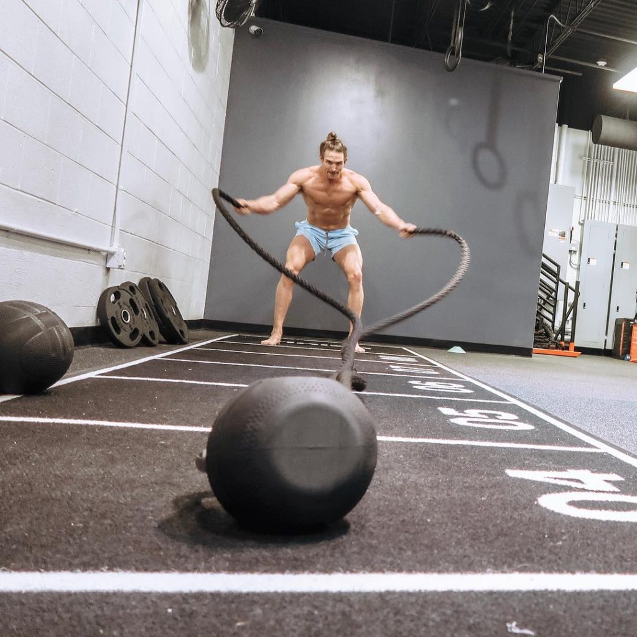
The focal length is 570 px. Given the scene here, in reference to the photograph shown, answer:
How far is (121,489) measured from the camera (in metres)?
1.07

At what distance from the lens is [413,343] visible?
659cm

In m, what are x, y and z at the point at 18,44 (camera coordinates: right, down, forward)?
(-1.22, -1.12, 2.31)

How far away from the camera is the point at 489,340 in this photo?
661 cm

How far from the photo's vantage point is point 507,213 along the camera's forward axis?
261 inches

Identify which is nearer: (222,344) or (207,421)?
(207,421)

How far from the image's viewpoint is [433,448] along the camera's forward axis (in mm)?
1605

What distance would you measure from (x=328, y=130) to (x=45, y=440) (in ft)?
18.4

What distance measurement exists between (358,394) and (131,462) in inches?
53.8

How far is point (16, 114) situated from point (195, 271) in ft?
11.0

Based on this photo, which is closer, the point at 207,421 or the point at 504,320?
the point at 207,421

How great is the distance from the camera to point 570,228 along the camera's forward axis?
10.6 meters

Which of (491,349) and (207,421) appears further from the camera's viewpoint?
(491,349)

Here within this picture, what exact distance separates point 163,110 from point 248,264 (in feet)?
7.62

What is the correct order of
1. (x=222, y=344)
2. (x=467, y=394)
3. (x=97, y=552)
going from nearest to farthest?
(x=97, y=552) < (x=467, y=394) < (x=222, y=344)

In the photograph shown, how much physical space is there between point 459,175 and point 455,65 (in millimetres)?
1182

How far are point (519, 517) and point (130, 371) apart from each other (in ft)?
6.48

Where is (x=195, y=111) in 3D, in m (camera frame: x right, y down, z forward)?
(-1.09, -1.83, 4.98)

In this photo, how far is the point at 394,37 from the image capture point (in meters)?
8.84

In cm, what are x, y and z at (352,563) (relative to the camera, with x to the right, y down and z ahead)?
(5, 35, 81)

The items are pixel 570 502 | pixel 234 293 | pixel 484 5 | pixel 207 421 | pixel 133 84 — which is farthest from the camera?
pixel 484 5

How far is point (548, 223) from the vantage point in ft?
34.4

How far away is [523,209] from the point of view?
664 cm
